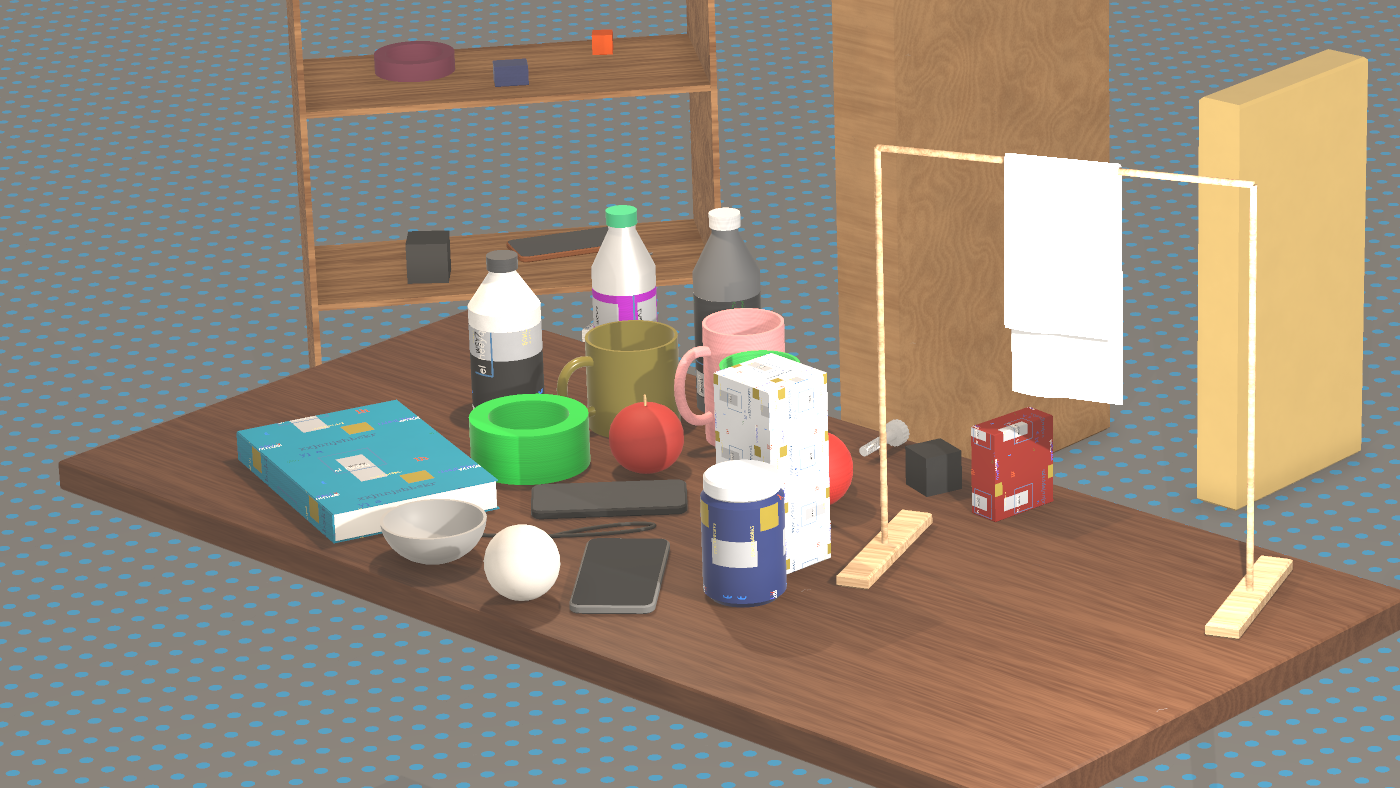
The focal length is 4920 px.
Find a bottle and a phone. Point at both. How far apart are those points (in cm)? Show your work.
Bottle: pixel (504, 333), depth ≈ 464.8 cm
Phone: pixel (620, 576), depth ≈ 431.5 cm
Difference across the image ≈ 24.6 cm
Depth difference = 464.8 - 431.5 = 33.3 cm
Straight-line distance = sqrt(difference across the image^2 + depth difference^2) = sqrt(24.6^2 + 33.3^2) = 41.4 cm
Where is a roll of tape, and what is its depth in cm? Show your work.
Pixel: (530, 438)
Edge pixels: (470, 441), (588, 436)
Span in the image = sqrt((588 - 470)^2 + (441 - 436)^2) = 118 px
Actual span ≈ 10.9 cm
Distance from the camera = focal length * actual span / span in the image = 4920 * 10.9 / 118 = 454.5 cm
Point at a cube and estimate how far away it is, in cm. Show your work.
Pixel: (933, 467)
Edge pixels: (906, 468), (961, 466)
Span in the image = sqrt((961 - 906)^2 + (468 - 466)^2) = 55 px
Actual span ≈ 5.0 cm
Distance from the camera = focal length * actual span / span in the image = 4920 * 5.0 / 55 = 447.3 cm
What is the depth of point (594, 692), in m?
5.805
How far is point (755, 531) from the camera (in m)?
4.233
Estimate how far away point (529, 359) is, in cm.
466.7
